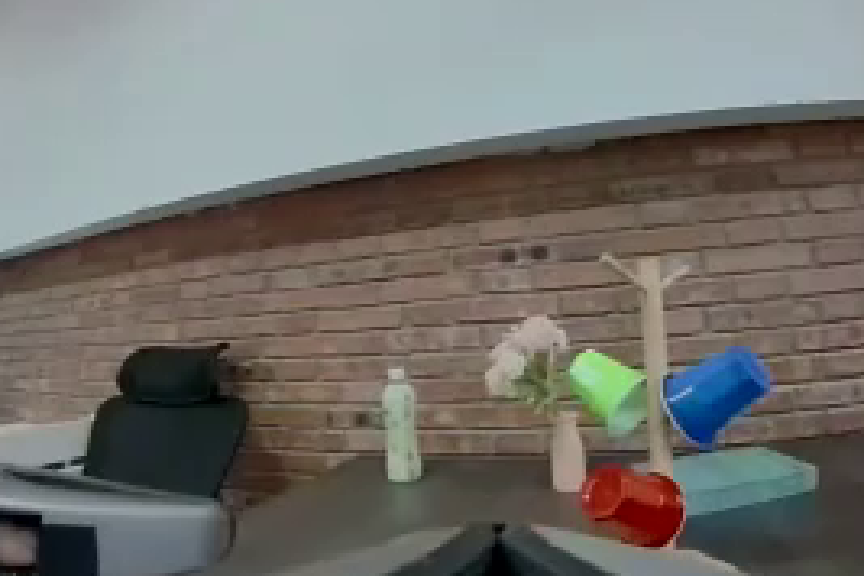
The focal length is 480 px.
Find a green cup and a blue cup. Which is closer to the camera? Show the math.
Green cup: pixel (609, 389), depth ≈ 47.4 cm
Blue cup: pixel (703, 396), depth ≈ 39.4 cm
Comparison: 39.4 < 47.4
Answer: blue cup
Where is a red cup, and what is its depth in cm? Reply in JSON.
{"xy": [639, 506], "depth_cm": 38.1}
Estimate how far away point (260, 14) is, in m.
1.156
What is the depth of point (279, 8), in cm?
114.1
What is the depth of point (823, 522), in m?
0.519
